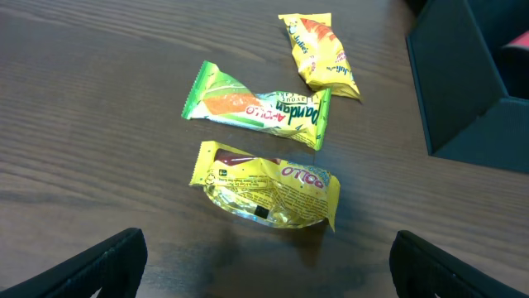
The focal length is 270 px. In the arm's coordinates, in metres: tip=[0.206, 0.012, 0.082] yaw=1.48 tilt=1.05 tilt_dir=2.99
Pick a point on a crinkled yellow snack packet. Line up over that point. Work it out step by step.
Crinkled yellow snack packet: at (279, 193)
Spot straight below the gripper: (249, 282)
Gap right in the image ≈ 0.017 m
Gap up in the image ≈ 0.053 m
Image right, in the arm's axes = (cos(yaw), sin(yaw)) = (cos(1.48), sin(1.48)) = (0.091, 0.996)
Image up, in the arm's axes = (-sin(yaw), cos(yaw)) = (-0.996, 0.091)
Move = gap right × image right + gap up × image up = 0.017 × (0.091, 0.996) + 0.053 × (-0.996, 0.091) = (-0.051, 0.022) m
Goal = tip + move = (0.206, 0.012) + (-0.051, 0.022) = (0.155, 0.034) m
Distance to move = √((-0.051)² + 0.022²) = 0.056 m
Lined up before moving (within 0.02 m)? 0.056 ≥ 0.02, so no
